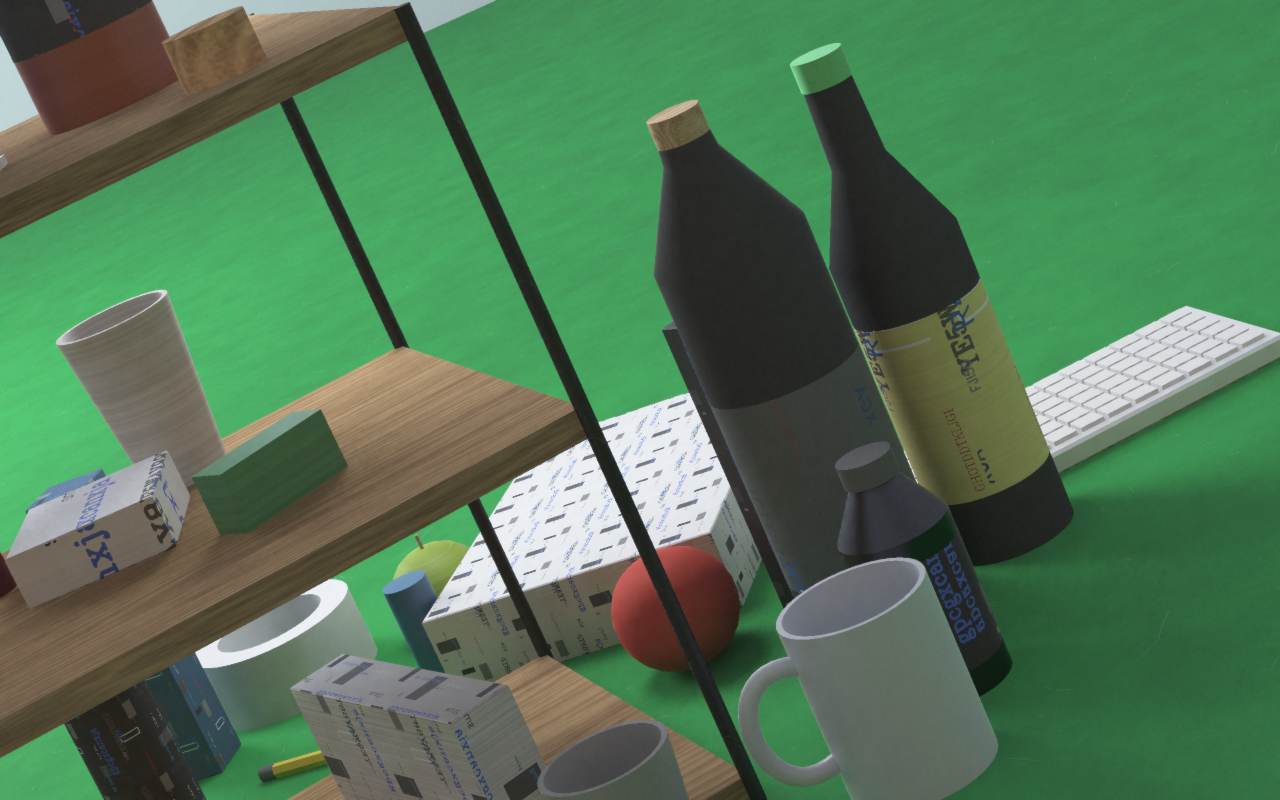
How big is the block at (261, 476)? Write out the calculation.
Real span: about 7.4 cm
Opposite edges: (209, 511), (331, 432)
Span in the image = sqrt((331 - 209)^2 + (511 - 432)^2) = 145 px
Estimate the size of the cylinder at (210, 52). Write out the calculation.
Real span: about 4.1 cm
Opposite edges: (174, 69), (254, 32)
Span in the image = sqrt((254 - 174)^2 + (69 - 32)^2) = 88 px
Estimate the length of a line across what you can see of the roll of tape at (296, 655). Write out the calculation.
Real span: about 10.7 cm
Opposite edges: (218, 698), (362, 620)
Span in the image = sqrt((362 - 218)^2 + (698 - 620)^2) = 164 px
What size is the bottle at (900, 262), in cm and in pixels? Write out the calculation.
Real span: about 30.6 cm
Opposite edges: (814, 50), (1019, 555)
Span in the image = sqrt((1019 - 814)^2 + (555 - 50)^2) = 545 px
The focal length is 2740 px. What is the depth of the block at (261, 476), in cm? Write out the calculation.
Distance = focal length * real span / span in the image = 2740 * 7.4 / 145 = 139.8 cm
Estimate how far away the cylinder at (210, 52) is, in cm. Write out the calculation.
Distance = focal length * real span / span in the image = 2740 * 4.1 / 88 = 127.7 cm
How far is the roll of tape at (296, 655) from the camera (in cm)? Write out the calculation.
Distance = focal length * real span / span in the image = 2740 * 10.7 / 164 = 178.8 cm
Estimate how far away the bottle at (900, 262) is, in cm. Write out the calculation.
Distance = focal length * real span / span in the image = 2740 * 30.6 / 545 = 153.8 cm
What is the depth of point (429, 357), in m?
1.550
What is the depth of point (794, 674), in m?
1.313
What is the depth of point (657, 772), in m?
1.259
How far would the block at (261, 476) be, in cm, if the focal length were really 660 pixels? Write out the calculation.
Distance = focal length * real span / span in the image = 660 * 7.4 / 145 = 33.7 cm
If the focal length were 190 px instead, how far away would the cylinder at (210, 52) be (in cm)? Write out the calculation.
Distance = focal length * real span / span in the image = 190 * 4.1 / 88 = 8.9 cm
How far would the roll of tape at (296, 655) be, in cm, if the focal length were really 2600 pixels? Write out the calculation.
Distance = focal length * real span / span in the image = 2600 * 10.7 / 164 = 169.6 cm
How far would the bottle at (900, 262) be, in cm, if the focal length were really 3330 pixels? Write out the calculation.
Distance = focal length * real span / span in the image = 3330 * 30.6 / 545 = 187.0 cm
